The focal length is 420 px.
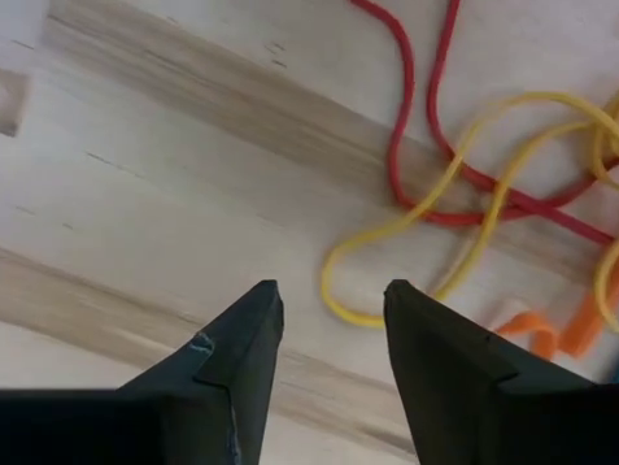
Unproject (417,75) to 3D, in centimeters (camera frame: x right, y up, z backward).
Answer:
(2.7, 4.0, -10.8)

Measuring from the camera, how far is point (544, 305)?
13.0 cm

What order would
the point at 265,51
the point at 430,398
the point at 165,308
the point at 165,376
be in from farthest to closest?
1. the point at 165,308
2. the point at 265,51
3. the point at 430,398
4. the point at 165,376

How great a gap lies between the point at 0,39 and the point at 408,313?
118 millimetres

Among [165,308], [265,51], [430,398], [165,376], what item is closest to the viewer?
[165,376]

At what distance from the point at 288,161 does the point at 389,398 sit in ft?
0.28

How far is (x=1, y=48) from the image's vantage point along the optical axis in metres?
0.10

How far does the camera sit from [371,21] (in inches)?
4.06

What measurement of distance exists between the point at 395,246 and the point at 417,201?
1.4 centimetres

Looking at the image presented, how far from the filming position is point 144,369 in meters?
0.14

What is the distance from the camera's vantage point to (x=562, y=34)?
105 millimetres

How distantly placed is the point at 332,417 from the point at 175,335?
0.06 meters

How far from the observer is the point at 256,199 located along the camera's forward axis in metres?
0.12

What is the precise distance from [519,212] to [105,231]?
117mm

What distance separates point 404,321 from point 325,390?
6.0 cm

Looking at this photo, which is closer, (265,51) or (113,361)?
(265,51)

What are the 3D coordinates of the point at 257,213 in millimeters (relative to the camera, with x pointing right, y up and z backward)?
(-15, 5, -119)

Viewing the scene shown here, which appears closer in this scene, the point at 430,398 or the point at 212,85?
the point at 430,398

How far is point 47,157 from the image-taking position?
112mm

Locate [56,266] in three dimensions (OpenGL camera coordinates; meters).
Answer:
(-0.075, -0.010, -0.123)

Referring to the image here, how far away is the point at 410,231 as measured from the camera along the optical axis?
0.12 meters

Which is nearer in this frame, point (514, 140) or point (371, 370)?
point (514, 140)

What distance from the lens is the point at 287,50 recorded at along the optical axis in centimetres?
10.5
